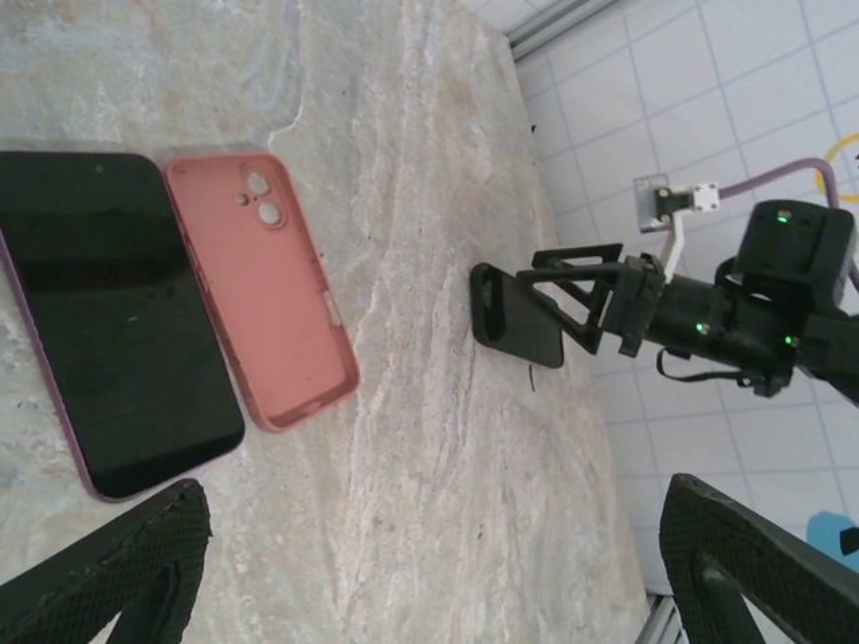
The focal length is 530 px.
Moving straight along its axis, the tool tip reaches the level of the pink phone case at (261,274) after 202 mm.
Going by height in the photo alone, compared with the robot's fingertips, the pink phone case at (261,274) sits higher.
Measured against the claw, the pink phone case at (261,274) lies left.
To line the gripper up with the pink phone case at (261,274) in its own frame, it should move 95 mm left and 37 mm down.
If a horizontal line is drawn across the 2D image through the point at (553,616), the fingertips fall above it.
